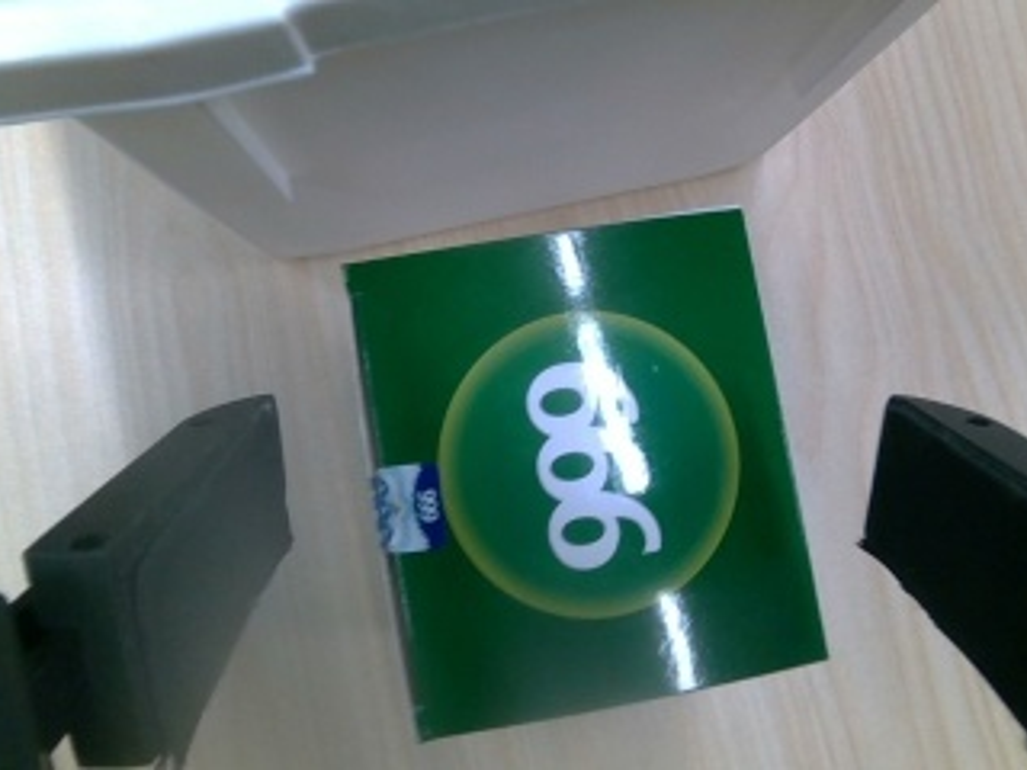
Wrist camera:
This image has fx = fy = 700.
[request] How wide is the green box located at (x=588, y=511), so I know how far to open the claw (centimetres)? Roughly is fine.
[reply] 7 centimetres
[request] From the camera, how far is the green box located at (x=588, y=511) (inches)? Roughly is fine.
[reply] 5 inches
